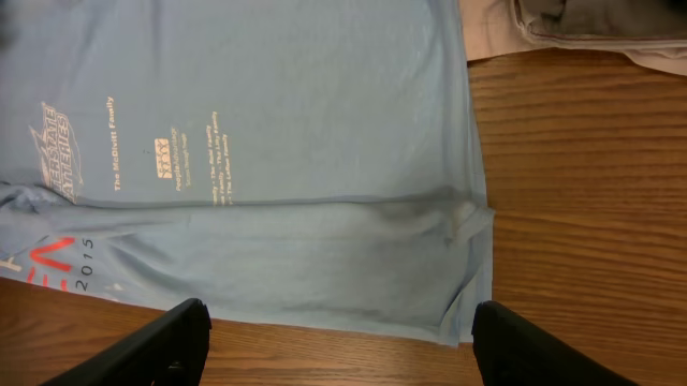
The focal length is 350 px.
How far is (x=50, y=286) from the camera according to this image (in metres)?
0.401

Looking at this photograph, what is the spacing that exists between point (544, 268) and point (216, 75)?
35.4cm

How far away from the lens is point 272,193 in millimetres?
343

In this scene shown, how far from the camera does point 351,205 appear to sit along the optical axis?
0.328 meters

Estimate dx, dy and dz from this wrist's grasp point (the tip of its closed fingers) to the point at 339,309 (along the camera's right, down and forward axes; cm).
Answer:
(0.0, 8.1, 24.6)

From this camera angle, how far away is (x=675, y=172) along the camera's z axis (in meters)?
0.275

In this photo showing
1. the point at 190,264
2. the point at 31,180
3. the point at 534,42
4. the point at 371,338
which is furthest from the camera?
the point at 31,180

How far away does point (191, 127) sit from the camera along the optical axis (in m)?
0.354

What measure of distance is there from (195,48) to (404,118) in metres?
0.218

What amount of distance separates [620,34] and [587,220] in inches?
5.70

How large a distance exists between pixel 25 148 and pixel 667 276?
652 mm

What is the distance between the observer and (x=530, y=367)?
0.222 feet

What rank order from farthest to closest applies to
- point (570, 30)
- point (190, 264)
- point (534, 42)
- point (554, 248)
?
point (190, 264)
point (554, 248)
point (534, 42)
point (570, 30)

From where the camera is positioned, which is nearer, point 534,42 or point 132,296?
point 534,42

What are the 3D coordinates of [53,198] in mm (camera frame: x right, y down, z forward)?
(-329, 9, 395)

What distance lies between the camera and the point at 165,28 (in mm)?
350

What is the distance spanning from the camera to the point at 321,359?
349 millimetres

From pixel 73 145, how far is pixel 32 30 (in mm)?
133

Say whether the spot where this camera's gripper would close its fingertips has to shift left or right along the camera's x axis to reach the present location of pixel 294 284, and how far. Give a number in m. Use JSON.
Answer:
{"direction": "left", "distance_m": 0.045}

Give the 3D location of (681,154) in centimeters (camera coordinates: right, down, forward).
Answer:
(26.9, -2.9, 27.3)

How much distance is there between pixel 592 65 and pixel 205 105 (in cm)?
34.7

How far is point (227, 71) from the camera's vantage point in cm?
34.1

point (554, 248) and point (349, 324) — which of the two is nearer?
point (554, 248)

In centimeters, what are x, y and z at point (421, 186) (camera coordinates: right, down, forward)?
(7.3, -0.5, 31.5)

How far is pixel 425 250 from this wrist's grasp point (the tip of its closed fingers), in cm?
23.9

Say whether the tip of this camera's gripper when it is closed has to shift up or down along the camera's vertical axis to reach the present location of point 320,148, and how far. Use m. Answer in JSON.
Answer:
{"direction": "up", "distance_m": 0.075}

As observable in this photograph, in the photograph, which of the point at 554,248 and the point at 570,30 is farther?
the point at 554,248
